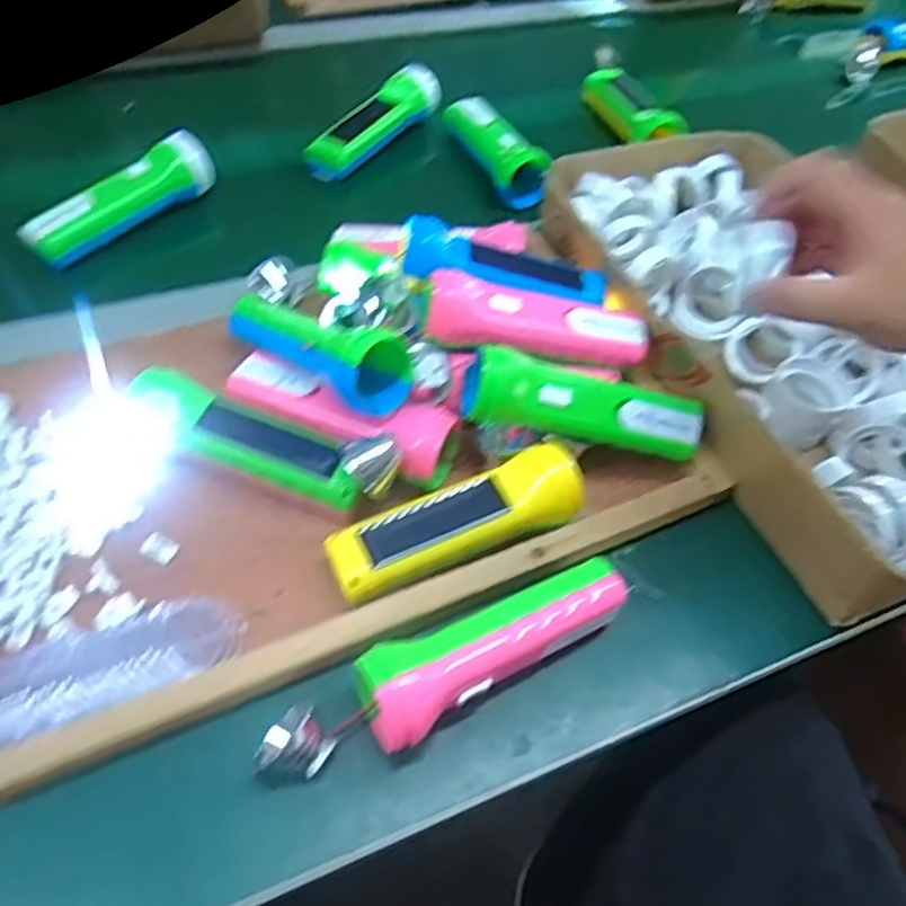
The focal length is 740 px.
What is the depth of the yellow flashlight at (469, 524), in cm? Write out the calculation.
Endpoints: (335, 577), (581, 470)
Real size: about 16.5 cm
Size in pixels = sqrt((581 - 335)^2 + (577 - 470)^2) = 268 px
Depth = focal length * real size / size in pixels = 740 * 16.5 / 268 = 45.6 cm
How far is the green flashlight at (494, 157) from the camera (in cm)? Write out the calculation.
Endpoints: (461, 98), (541, 200)
Real size: about 12.7 cm
Size in pixels = sqrt((541 - 461)^2 + (200 - 98)^2) = 130 px
Depth = focal length * real size / size in pixels = 740 * 12.7 / 130 = 72.3 cm
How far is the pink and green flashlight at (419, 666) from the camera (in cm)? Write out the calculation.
Endpoints: (266, 771), (605, 556)
Real size: about 21.5 cm
Size in pixels = sqrt((605 - 266)^2 + (771 - 556)^2) = 401 px
Depth = focal length * real size / size in pixels = 740 * 21.5 / 401 = 39.7 cm
